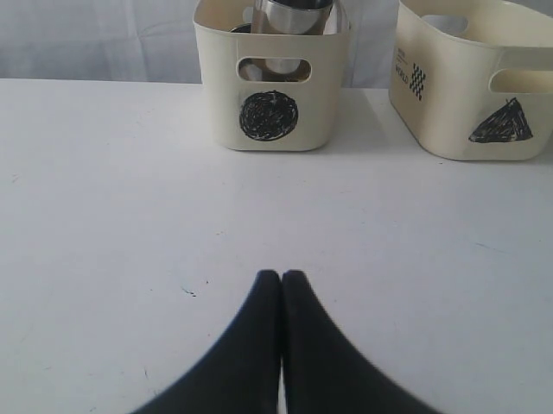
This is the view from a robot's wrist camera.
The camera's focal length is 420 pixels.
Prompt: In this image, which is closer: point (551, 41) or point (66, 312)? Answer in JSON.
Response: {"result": "point (66, 312)"}

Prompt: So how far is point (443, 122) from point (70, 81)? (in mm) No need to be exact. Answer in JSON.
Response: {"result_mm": 560}

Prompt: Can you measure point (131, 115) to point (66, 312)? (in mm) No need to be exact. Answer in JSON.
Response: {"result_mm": 343}

